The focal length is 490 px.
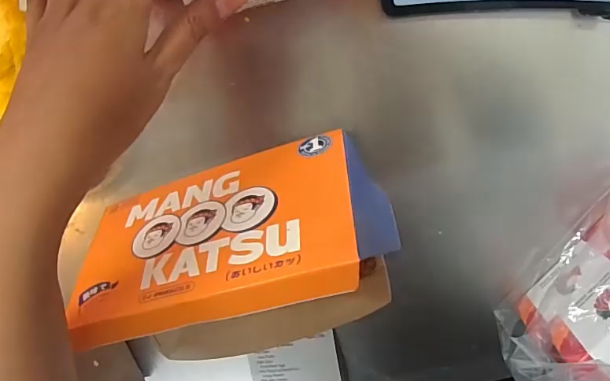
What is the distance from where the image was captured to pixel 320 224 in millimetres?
240

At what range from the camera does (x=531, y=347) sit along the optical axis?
11.30 inches

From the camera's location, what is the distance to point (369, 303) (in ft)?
1.11

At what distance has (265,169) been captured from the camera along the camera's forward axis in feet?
0.95

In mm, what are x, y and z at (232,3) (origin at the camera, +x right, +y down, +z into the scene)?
(-36, -89, 216)

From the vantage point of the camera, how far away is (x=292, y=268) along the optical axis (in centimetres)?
22.5

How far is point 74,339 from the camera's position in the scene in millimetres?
247

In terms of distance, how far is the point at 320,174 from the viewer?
26.9 centimetres

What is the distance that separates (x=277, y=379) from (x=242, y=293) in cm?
20.8

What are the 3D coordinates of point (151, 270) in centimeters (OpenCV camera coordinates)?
(-8.5, 4.1, 25.5)

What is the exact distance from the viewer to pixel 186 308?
0.754 ft

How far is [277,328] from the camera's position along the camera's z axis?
13.60 inches

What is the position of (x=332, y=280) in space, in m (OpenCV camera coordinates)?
(0.012, 0.040, 0.216)
